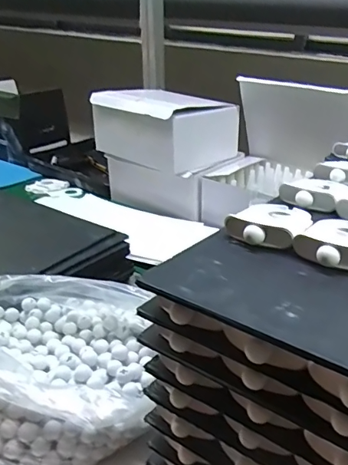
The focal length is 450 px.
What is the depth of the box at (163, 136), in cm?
92.2
